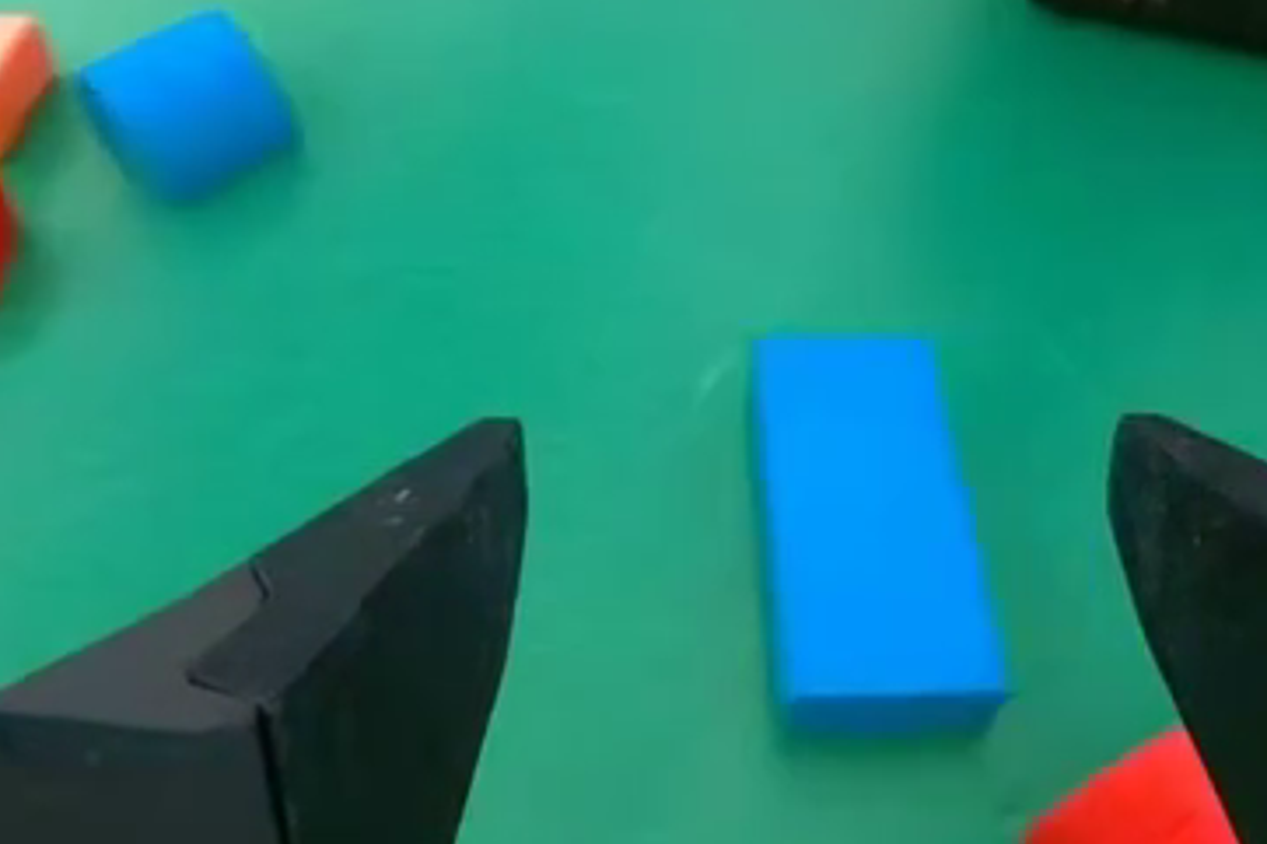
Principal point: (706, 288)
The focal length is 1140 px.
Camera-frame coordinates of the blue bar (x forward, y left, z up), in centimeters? (16.2, -2.4, -3.4)
